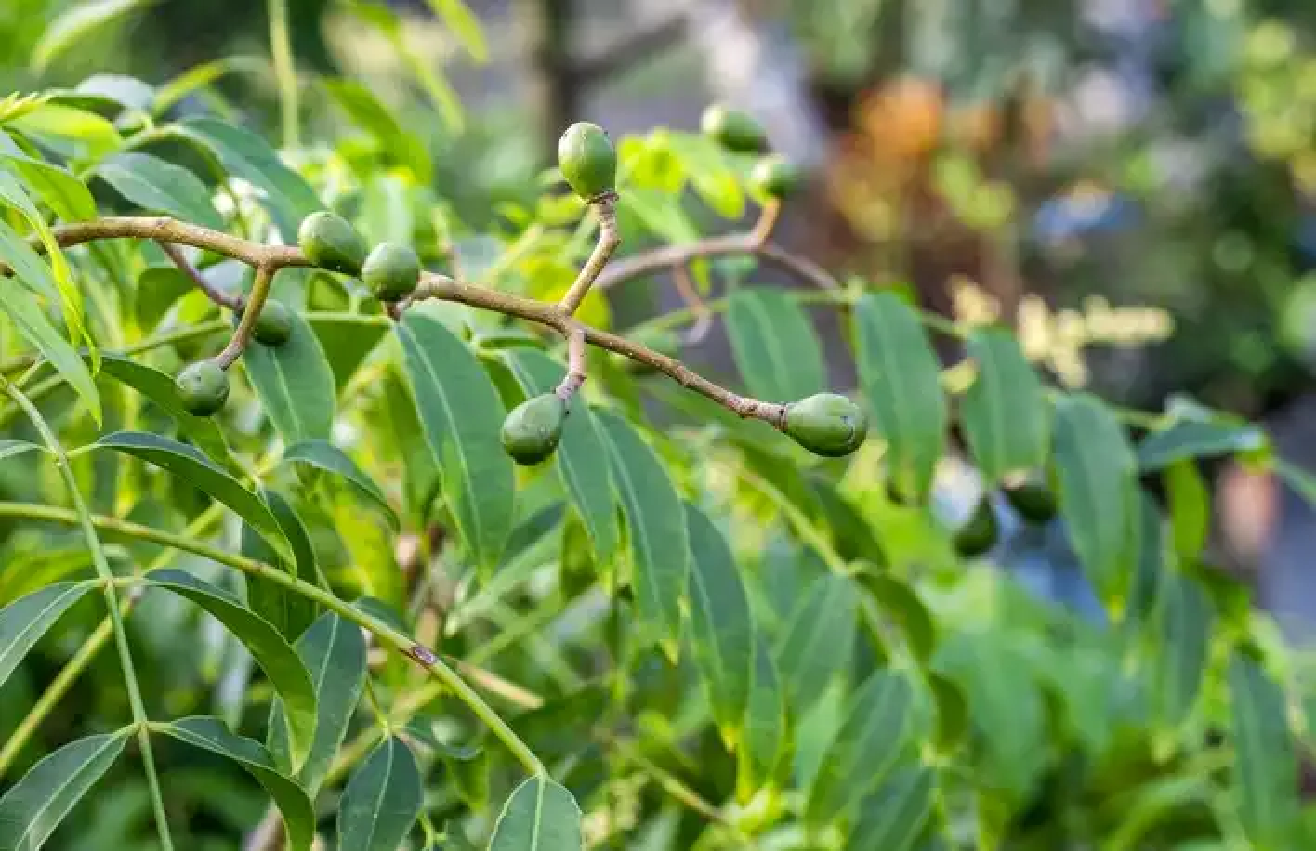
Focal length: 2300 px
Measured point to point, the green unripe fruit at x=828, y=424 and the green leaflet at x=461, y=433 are 13.0 cm apart.
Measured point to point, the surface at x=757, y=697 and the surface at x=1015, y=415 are 20.2 cm apart.
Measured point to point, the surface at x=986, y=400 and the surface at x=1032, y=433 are 2.3 cm apart.
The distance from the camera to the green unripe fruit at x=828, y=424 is 63.6 cm.
